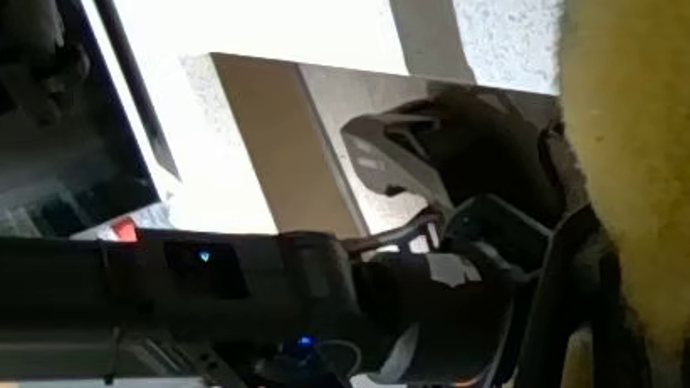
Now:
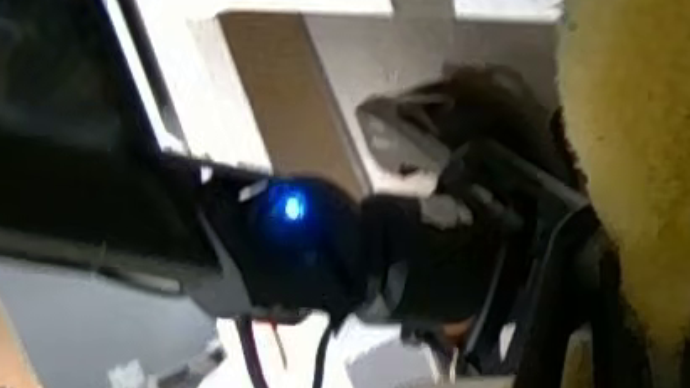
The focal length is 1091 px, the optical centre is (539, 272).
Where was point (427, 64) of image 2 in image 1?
[412, 83]
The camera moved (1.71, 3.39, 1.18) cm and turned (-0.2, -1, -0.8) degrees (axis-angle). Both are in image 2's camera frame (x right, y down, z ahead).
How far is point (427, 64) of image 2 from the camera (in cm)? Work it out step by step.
Same point in image 1: (412, 83)
Lens distortion: small
Corrected for the turn = (412, 83) rotated by (0.2, 1, 0.8) degrees = (434, 78)
Parallax in y = 78 - 64 = 14 px
Pixels from centre = 78 - 272 = -194 px
Depth = (focal length × move down - pixels from centre × move ahead) / parallax = (1091 × 3.39 - (-194) × 1.18) / 14 = (3698.49 - (-228.92)) / 14 = 3927.41 / 14 = 280.5 cm
